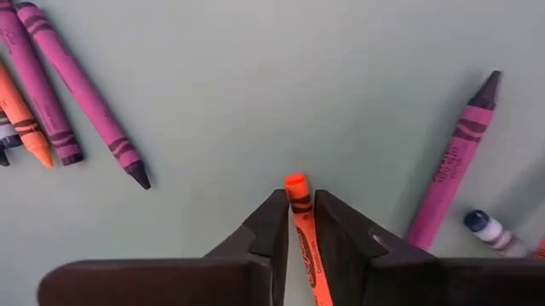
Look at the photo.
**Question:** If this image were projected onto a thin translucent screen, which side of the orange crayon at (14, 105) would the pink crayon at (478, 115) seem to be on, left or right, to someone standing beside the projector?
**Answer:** Right.

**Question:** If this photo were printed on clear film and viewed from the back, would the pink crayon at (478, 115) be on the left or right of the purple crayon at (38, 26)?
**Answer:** Left.

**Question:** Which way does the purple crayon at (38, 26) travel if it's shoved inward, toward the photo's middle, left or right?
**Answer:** Right.

